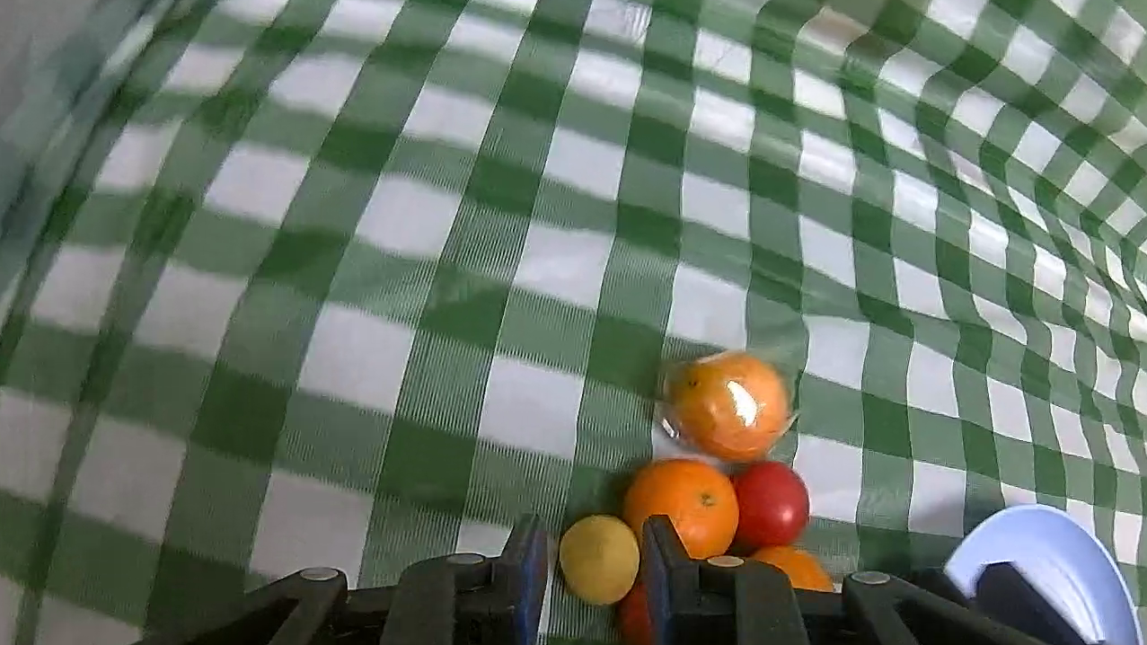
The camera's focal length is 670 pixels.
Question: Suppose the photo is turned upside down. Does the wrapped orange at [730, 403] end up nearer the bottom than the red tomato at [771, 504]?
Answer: yes

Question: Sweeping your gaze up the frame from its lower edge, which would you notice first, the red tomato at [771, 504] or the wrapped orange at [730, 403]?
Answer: the red tomato

